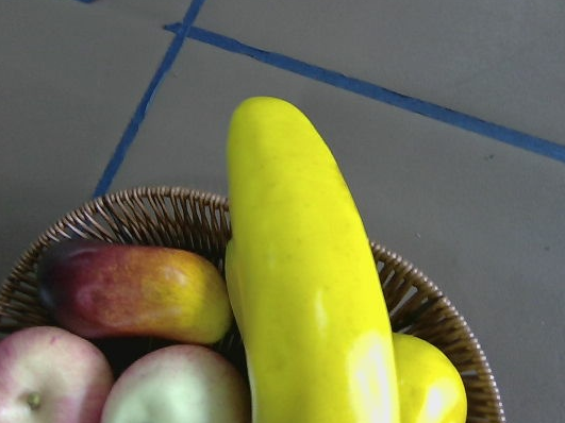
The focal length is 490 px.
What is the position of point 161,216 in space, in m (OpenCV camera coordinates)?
(-0.079, 0.003, 0.318)

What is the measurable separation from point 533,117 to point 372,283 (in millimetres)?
249

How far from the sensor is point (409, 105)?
0.34 meters

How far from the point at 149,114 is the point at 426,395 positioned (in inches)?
10.72

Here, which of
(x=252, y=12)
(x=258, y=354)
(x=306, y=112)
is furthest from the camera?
(x=252, y=12)

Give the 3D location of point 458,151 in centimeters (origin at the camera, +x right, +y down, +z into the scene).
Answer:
(11.5, -4.0, 32.6)

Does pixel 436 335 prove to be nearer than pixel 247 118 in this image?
No

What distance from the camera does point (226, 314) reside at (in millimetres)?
286

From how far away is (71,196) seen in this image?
370 mm

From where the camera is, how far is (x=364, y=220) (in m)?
0.33

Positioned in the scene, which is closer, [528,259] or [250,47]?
[528,259]

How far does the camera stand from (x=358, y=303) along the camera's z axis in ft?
0.41

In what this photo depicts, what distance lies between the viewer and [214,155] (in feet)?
1.17

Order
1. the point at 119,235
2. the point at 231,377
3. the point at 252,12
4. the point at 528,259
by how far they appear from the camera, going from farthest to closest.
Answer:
the point at 252,12 > the point at 119,235 > the point at 528,259 > the point at 231,377

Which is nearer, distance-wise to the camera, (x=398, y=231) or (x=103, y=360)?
(x=103, y=360)

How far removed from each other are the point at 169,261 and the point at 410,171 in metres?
0.17

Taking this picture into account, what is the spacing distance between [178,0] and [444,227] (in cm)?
26.9

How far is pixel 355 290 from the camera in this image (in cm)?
12.6

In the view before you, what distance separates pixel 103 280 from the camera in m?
0.28

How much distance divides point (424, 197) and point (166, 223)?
0.17m

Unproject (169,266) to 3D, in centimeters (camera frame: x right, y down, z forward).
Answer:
(-6.5, 3.2, 28.2)

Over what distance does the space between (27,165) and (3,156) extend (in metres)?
0.02

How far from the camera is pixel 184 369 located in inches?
10.22
